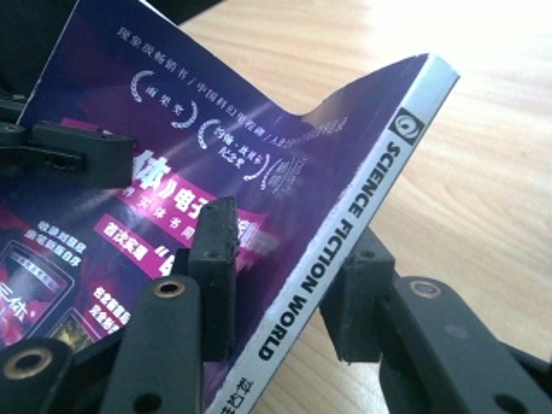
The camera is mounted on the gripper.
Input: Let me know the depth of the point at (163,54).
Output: 15.6 centimeters
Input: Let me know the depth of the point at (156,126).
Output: 16.4 centimeters
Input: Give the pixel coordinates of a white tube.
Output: Not in the image
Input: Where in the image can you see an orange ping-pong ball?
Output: Not in this picture
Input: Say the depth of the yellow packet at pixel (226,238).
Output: Not in the image
